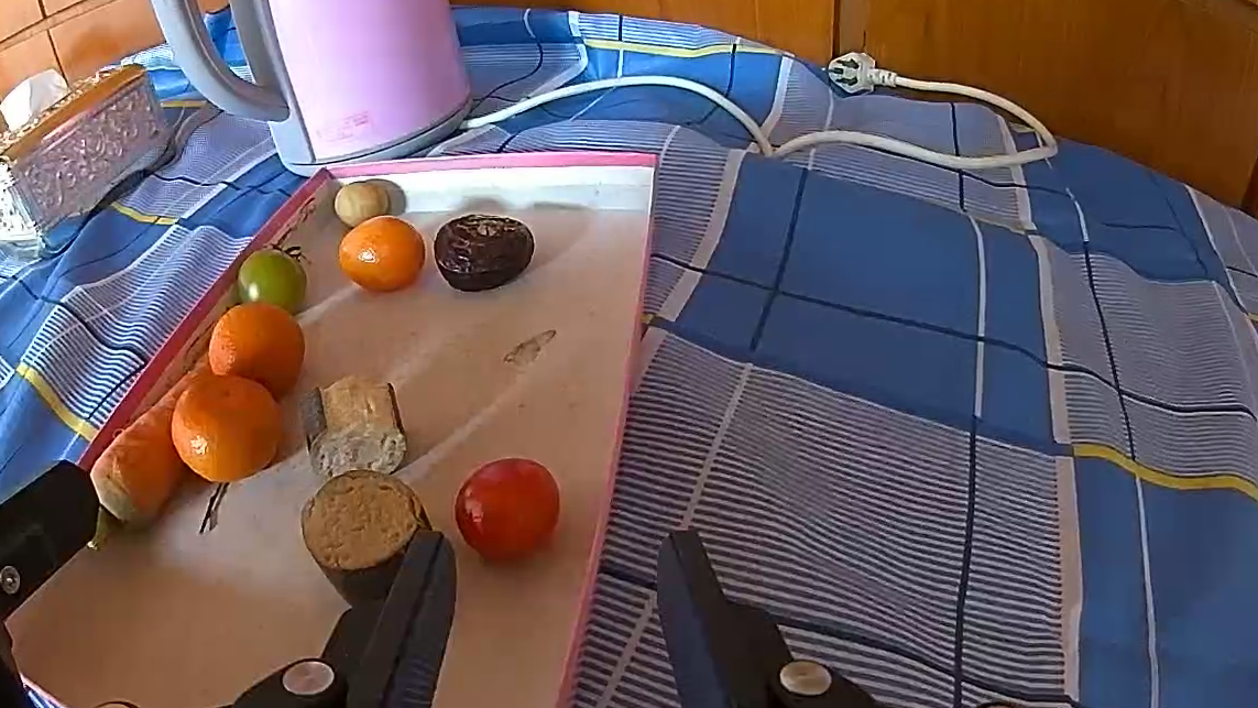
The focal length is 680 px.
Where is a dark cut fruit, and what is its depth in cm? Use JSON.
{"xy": [480, 252], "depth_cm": 28.3}
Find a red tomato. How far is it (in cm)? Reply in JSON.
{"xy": [504, 511], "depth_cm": 18.4}
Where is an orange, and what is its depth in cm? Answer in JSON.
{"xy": [253, 341], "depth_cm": 23.7}
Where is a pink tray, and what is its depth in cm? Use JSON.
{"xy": [174, 616], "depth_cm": 18.7}
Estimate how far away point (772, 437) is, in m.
0.227
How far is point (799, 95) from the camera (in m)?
0.416
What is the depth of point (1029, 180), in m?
0.323
